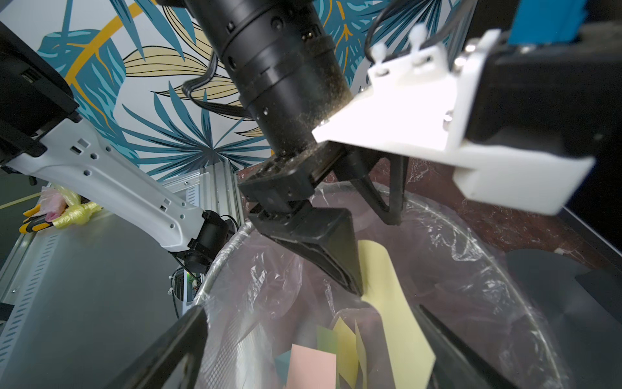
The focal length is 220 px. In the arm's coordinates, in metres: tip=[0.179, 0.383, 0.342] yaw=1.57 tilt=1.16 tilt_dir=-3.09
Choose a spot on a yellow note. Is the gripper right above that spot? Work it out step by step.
Yellow note: at (411, 354)
Where the gripper would land: (326, 358)
Offset right in the image ≈ 0.042 m
Offset up in the image ≈ -0.012 m
Image right, in the arm's axes = (cos(yaw), sin(yaw)) = (cos(1.57), sin(1.57)) = (0.001, 1.000)
Image up, in the arm's axes = (-sin(yaw), cos(yaw)) = (-1.000, 0.001)
Move = offset right · image right + offset up · image up = 0.042 · (0.001, 1.000) + (-0.012) · (-1.000, 0.001) = (0.012, 0.042) m
Target = tip + move = (0.179, 0.383) + (0.012, 0.042) = (0.191, 0.425) m
Length of the move = √(0.012² + 0.042²) = 0.044 m
Lined up (within 0.02 m)? 0.044 ≥ 0.02, so no
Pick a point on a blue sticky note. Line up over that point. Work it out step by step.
Blue sticky note: at (282, 361)
Where the gripper would land: (326, 358)
Offset right in the image ≈ -0.048 m
Offset up in the image ≈ -0.003 m
Image right, in the arm's axes = (cos(yaw), sin(yaw)) = (cos(1.57), sin(1.57)) = (0.001, 1.000)
Image up, in the arm's axes = (-sin(yaw), cos(yaw)) = (-1.000, 0.001)
Move = offset right · image right + offset up · image up = -0.048 · (0.001, 1.000) + (-0.003) · (-1.000, 0.001) = (0.003, -0.048) m
Target = tip + move = (0.179, 0.383) + (0.003, -0.048) = (0.182, 0.335) m
Length of the move = √(0.003² + (-0.048)²) = 0.048 m
Lined up before moving (within 0.02 m)? 0.048 ≥ 0.02, so no
